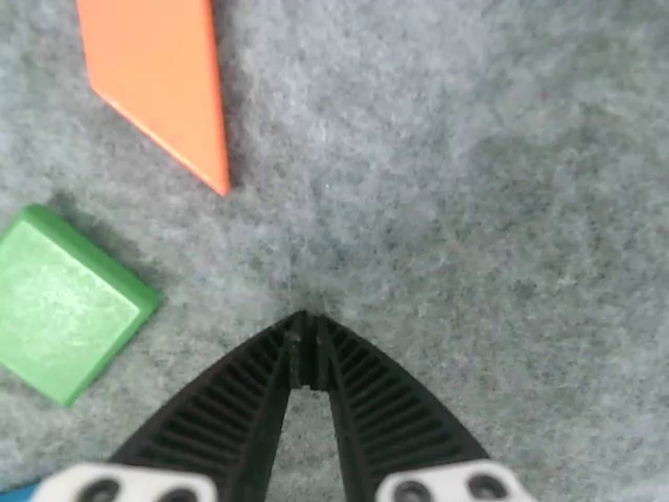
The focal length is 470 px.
**Along the viewing direction, how far away is the orange parallelogram located at column 162, row 73, in meters?**
0.099 m

**How far into the scene is the green square located at column 63, row 303, counting from the camera, in meters?**
0.108 m

**So how far is the orange parallelogram located at column 162, row 73 from the green square located at column 63, row 303, in meters?**
0.056 m

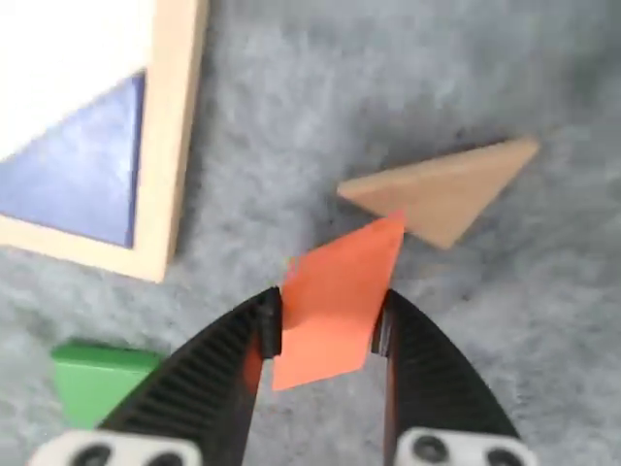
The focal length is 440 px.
**Along the viewing direction, how far away is pixel column 69, row 450, in meters?**
0.069 m

**How far into the scene is the plain wooden triangle located at column 442, row 190, counting from the camera, in meters?**
0.113 m

**So how far is pixel column 69, row 450 from the plain wooden triangle located at column 442, row 190, in meters?**
0.095 m

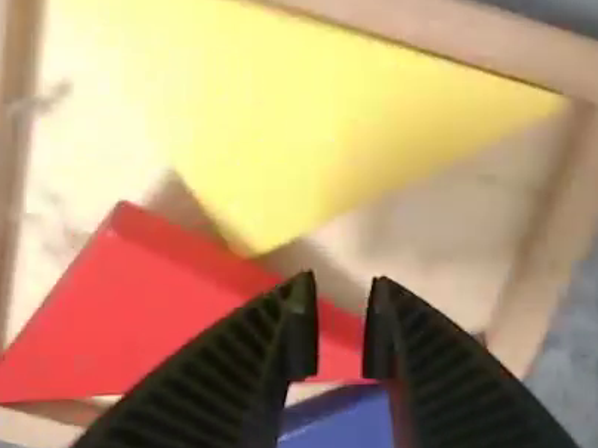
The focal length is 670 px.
**Along the viewing direction, how far away is the red triangle located at column 122, row 323, in meters?**
0.147 m

**How far into the scene is pixel column 406, row 209, counting from the camera, in meters?**
0.138 m

**So how far is the yellow triangle located at column 255, row 99 from the red triangle located at column 122, row 323, in meters?**
0.056 m

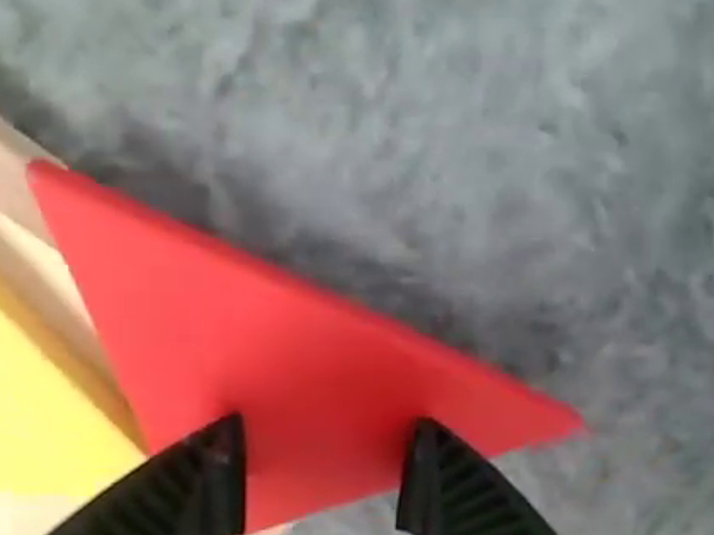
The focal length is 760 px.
**Along the viewing direction, how far away is pixel column 425, row 99, in meters?**
0.121 m

**How far into the scene is pixel column 317, row 33, counting from the camera, in meters?**
0.117 m

**So how far is pixel column 713, row 462 from pixel column 317, row 33, in meters?**
0.106 m

